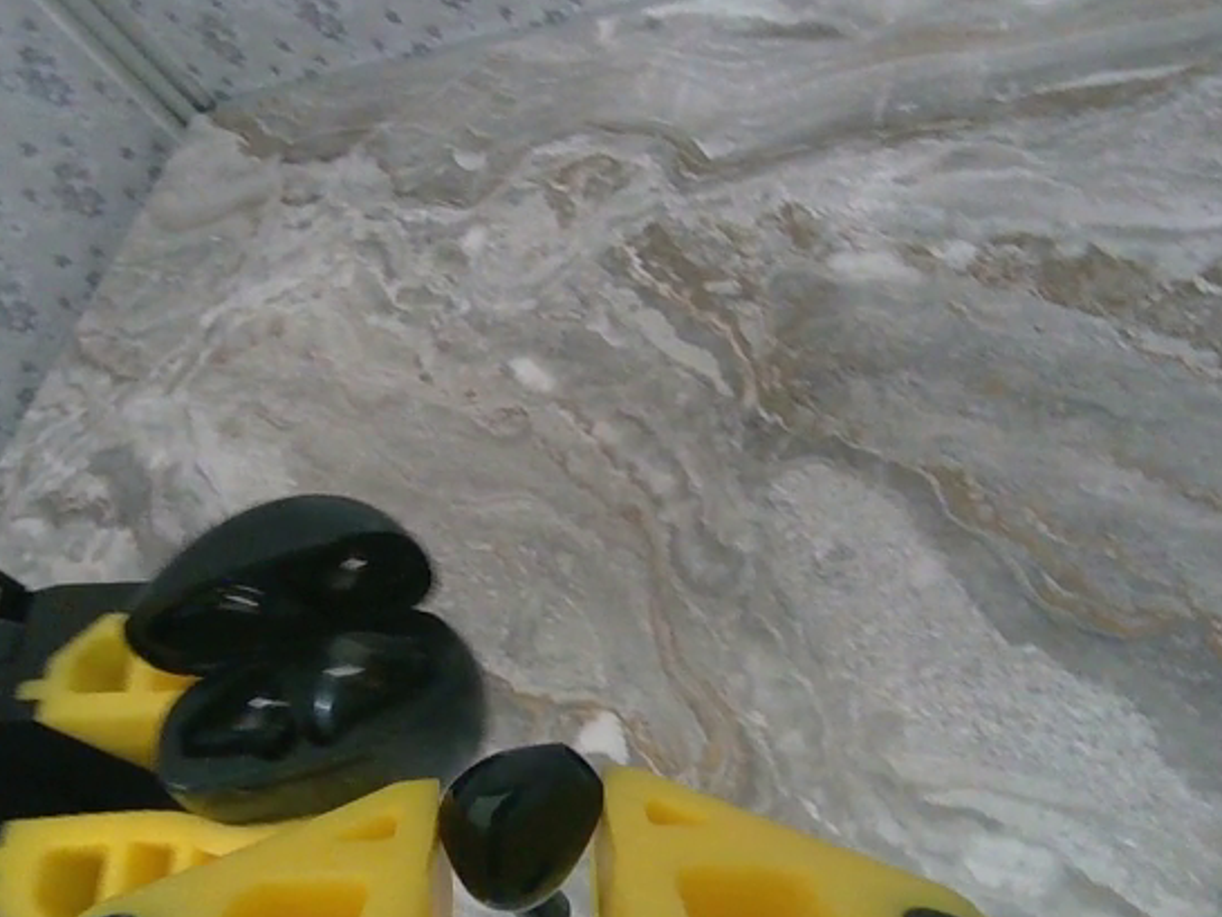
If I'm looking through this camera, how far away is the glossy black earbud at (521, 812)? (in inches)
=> approximately 3.2in
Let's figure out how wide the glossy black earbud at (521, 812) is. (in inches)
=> approximately 0.6in
